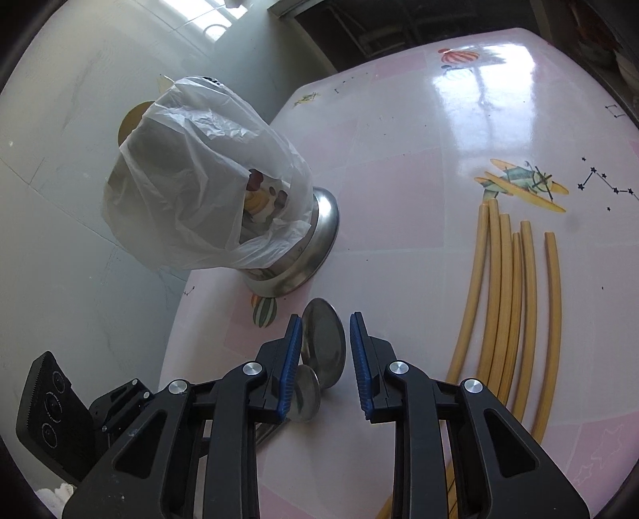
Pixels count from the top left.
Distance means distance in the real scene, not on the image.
straight-line distance the spot at pixel x=494, y=152 to the spot at pixel x=135, y=130 = 0.23 meters.
point-to-point distance the spot at pixel x=201, y=166–the spot at pixel x=357, y=180 = 0.15 meters.
the spot at pixel x=357, y=180 distance to camera = 0.21 meters.
depth of the spot at pixel x=135, y=130 = 0.08 meters.
the spot at pixel x=358, y=139 depth (from camera) = 0.24 meters.
the spot at pixel x=494, y=152 depth estimate = 0.14 meters.
the spot at pixel x=358, y=139 distance from the spot at pixel x=172, y=250 = 0.22 meters.
distance from camera to the spot at pixel x=172, y=250 = 0.11 meters.
